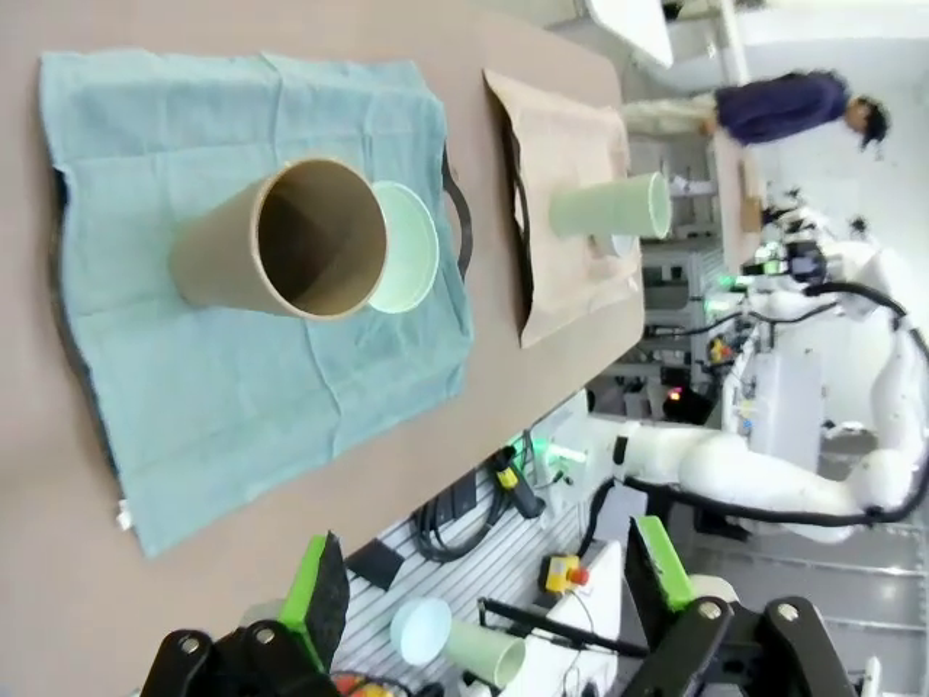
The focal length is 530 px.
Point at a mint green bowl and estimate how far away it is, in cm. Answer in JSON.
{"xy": [411, 267], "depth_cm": 46.9}
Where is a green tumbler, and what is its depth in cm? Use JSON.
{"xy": [630, 206], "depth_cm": 63.5}
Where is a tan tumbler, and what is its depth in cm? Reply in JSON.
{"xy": [295, 247], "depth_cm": 33.9}
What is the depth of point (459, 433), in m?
0.62
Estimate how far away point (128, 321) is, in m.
0.32
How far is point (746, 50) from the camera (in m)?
2.96
